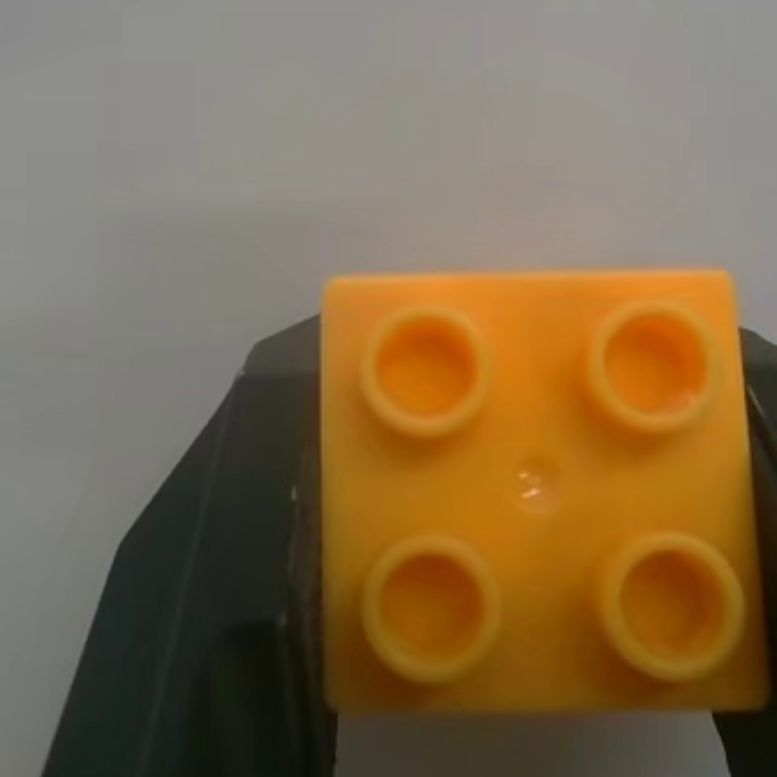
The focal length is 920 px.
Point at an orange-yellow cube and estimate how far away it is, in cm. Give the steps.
Location: (539, 542)
Edge pixels: (541, 274), (545, 709)
Size in pixels = sqrt((545 - 541)^2 + (709 - 274)^2) = 435 px
Physical size: about 3.3 cm
Distance = focal length * physical size / size in pixels = 920 * 3.3 / 435 = 7.0 cm
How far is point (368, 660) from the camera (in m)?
0.069
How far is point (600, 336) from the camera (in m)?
0.071
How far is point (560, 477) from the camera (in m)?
0.070
